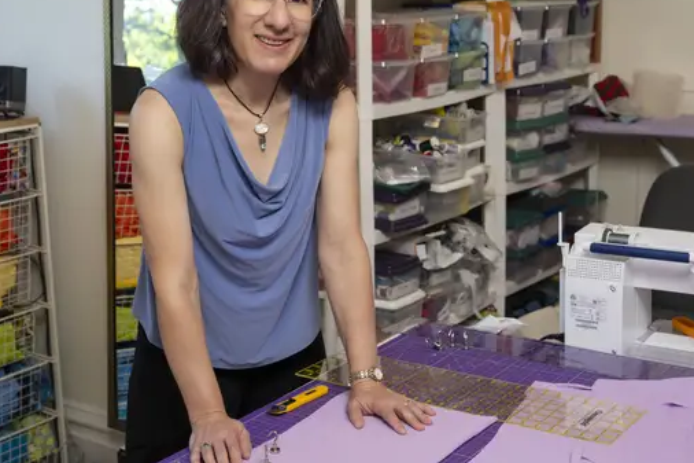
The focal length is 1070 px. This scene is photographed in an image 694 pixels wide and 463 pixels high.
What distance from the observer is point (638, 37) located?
4.04 metres

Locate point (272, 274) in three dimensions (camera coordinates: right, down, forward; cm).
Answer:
(-13, 7, 182)

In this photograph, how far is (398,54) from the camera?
2.90m

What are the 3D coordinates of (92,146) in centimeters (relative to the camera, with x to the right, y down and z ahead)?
(-68, -23, 288)

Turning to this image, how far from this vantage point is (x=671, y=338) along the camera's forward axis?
6.57 feet

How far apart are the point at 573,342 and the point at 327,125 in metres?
0.61

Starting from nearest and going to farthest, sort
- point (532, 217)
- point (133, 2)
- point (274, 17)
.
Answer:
point (274, 17) < point (133, 2) < point (532, 217)

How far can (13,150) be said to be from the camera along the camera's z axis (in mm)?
2843

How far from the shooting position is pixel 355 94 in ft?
9.04

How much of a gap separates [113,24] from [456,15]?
3.24 feet

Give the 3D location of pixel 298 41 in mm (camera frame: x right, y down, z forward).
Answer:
(-77, -301, 1700)

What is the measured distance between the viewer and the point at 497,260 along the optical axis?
340 centimetres

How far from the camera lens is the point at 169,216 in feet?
5.42

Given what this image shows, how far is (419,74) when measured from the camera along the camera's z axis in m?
3.02

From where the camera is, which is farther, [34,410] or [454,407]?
[34,410]

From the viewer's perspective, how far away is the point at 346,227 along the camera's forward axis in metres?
1.88

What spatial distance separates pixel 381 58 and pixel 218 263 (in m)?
1.23

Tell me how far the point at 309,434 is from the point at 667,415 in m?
0.55

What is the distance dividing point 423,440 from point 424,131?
1.71 metres

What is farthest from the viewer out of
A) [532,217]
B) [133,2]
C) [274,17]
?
[532,217]

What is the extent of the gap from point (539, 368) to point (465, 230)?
1.47m

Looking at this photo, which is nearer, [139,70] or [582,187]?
[139,70]

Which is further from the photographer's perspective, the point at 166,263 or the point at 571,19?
the point at 571,19
